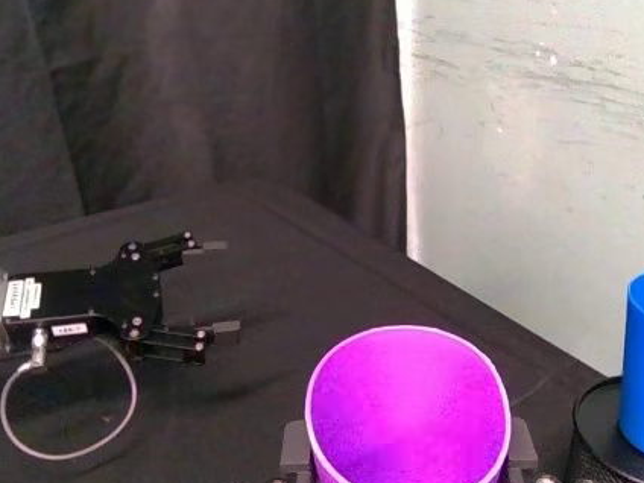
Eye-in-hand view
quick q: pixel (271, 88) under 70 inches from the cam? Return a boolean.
true

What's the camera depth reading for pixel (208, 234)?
Roughly 29.7 inches.

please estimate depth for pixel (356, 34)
Pixel (356, 34) sits about 36.6 inches away.

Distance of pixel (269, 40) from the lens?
34.2 inches.

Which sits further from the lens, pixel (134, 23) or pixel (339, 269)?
Pixel (134, 23) lies farther out.

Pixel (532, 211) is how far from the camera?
About 33.9 inches from the camera.

